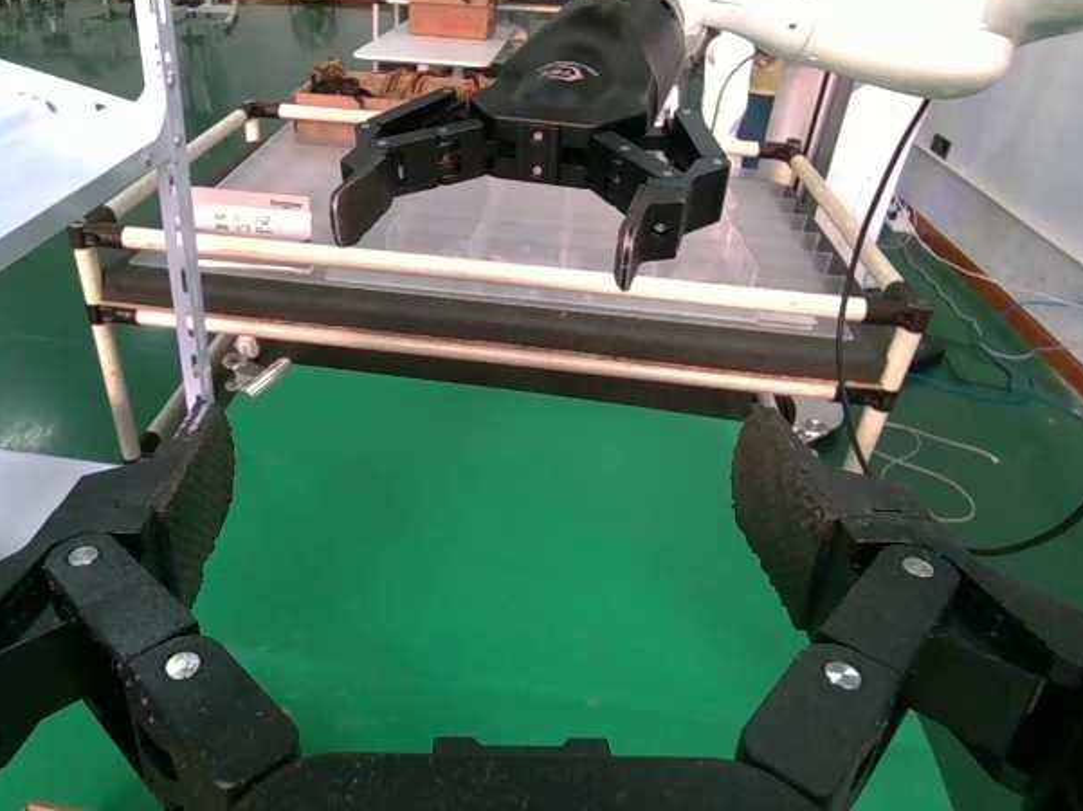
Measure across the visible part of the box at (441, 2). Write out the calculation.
Actual size ≈ 33.4 cm
Opposite edges: (409, 2), (495, 4)
Apparent size = √((495 - 409)² + (4 - 2)²) = 86 px
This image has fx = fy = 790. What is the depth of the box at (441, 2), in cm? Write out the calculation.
Distance from the camera = focal length · actual size / apparent size = 790 · 33.4 / 86 = 306.8 cm
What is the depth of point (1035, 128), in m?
2.74
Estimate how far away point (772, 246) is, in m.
1.20
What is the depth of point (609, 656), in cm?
56.5
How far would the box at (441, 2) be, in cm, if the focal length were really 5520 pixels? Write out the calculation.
Distance from the camera = focal length · actual size / apparent size = 5520 · 33.4 / 86 = 2143.8 cm
